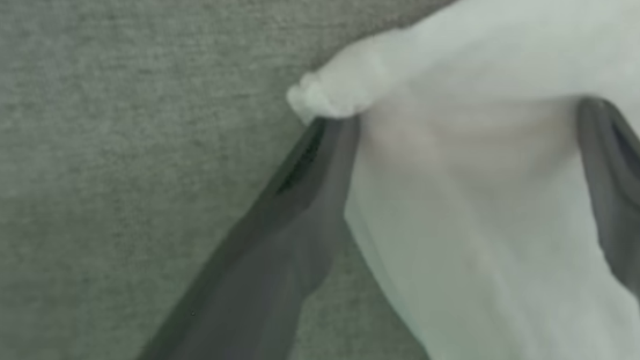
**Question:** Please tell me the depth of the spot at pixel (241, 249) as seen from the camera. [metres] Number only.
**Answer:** 0.079

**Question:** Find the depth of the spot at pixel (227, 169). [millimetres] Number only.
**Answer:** 97

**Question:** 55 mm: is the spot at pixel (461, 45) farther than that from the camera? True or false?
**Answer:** true

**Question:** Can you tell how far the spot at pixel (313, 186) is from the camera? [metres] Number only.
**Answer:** 0.085

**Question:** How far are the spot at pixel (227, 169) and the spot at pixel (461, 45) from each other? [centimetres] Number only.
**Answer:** 4.2

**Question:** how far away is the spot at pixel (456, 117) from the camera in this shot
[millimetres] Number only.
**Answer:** 96

